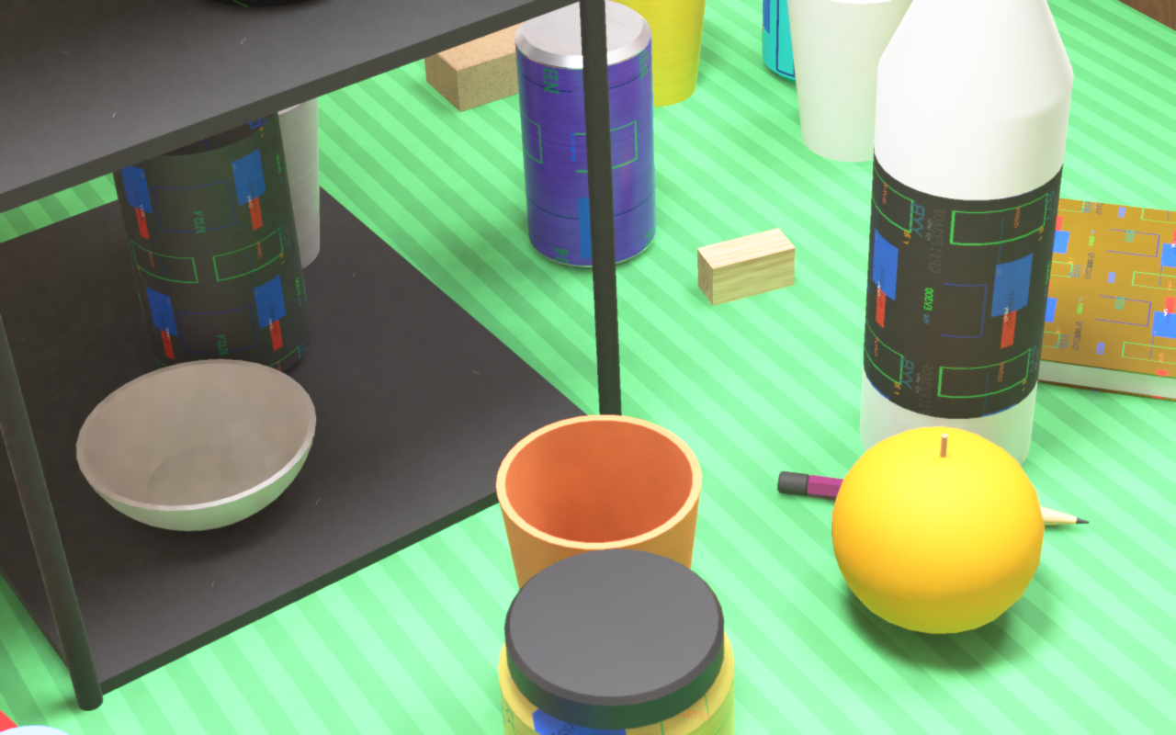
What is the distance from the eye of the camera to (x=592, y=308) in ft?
3.302

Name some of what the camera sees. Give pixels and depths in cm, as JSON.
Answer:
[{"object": "bowl", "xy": [197, 443], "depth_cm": 91.6}, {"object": "block", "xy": [745, 266], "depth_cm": 99.7}]

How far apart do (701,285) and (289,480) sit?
9.89 inches

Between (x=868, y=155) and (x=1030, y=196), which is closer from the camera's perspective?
(x=1030, y=196)

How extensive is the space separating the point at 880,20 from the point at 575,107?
17.8 cm

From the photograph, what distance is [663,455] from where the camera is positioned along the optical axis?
2.481 feet

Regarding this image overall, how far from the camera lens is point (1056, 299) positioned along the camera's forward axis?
97.2 centimetres

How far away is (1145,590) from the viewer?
83.4 centimetres

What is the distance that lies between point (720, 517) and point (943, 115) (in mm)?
206

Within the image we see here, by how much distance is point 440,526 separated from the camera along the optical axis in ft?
2.884

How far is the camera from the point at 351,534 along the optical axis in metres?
0.871

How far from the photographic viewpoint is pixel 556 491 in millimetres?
771

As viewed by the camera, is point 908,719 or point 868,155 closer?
point 908,719

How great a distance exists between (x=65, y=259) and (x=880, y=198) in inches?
17.53

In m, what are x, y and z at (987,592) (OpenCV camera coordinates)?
(0.152, 0.086, 0.778)

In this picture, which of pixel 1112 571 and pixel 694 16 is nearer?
pixel 1112 571

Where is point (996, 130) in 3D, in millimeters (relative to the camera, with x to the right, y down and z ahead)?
(156, -91, 777)

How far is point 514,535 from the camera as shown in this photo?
72.3cm
